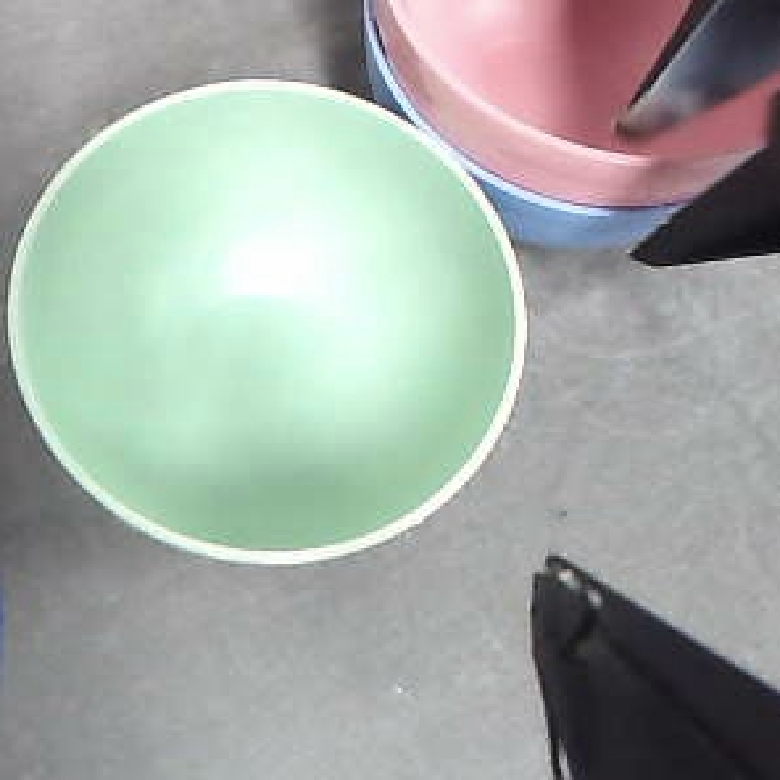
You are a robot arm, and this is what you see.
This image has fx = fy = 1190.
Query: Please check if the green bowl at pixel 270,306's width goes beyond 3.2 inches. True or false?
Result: true
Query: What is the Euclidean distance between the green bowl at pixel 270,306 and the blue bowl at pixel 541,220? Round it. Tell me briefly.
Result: The distance is about 4 inches.
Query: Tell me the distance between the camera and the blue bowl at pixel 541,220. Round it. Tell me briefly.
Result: It's about 15 inches away.
